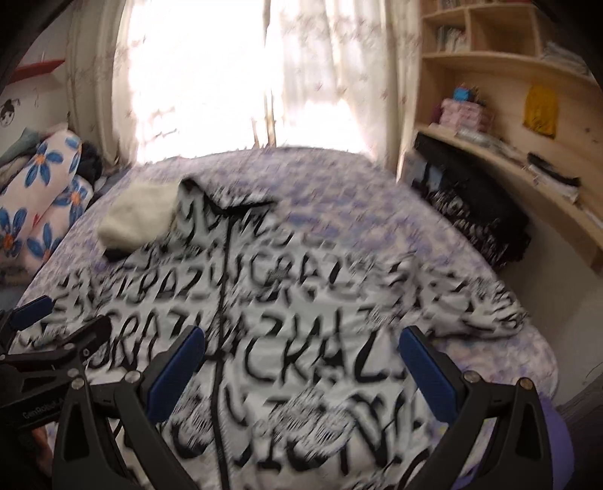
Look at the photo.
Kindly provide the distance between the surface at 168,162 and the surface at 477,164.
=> 174.5 cm
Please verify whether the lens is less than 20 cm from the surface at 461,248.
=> no
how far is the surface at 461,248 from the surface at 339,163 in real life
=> 68.5 cm
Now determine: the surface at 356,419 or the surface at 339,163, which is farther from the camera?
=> the surface at 339,163
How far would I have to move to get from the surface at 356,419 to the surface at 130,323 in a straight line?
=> 41.3 cm
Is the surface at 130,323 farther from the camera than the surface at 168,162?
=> no
